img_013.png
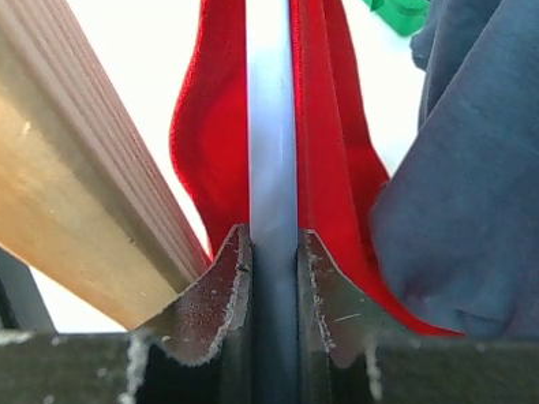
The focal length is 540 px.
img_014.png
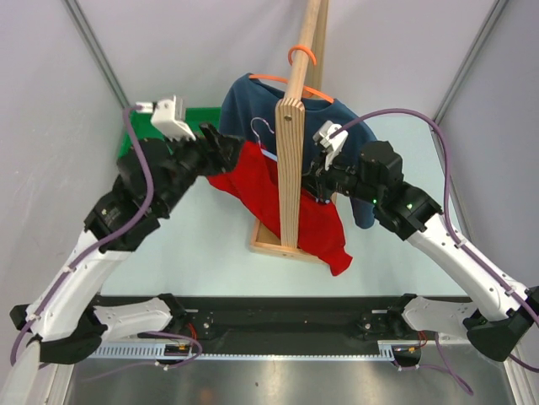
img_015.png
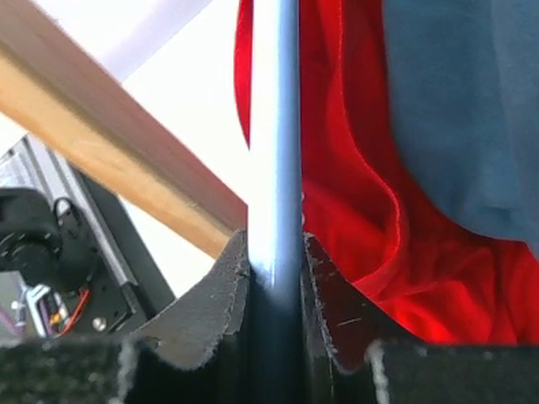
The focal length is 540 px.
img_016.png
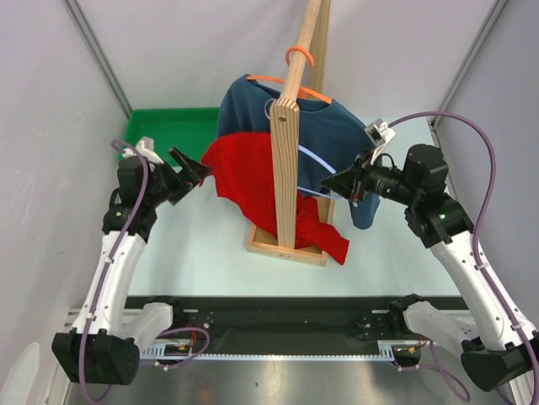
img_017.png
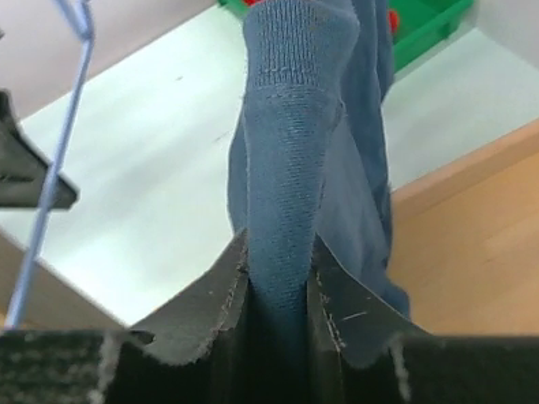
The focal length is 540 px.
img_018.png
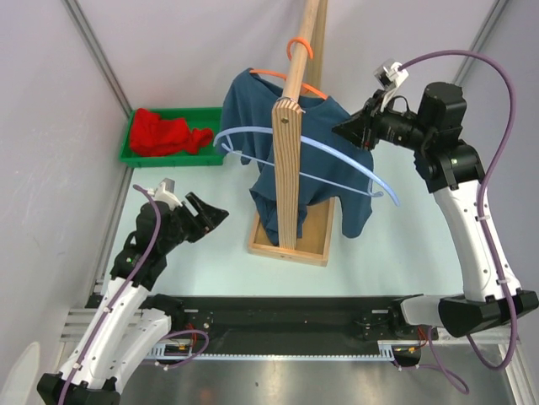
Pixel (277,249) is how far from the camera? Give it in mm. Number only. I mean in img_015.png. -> 117
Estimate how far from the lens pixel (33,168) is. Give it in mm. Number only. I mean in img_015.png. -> 822
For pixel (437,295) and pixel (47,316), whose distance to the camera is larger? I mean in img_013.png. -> pixel (47,316)
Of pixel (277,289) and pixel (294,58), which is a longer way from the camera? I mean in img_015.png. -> pixel (294,58)
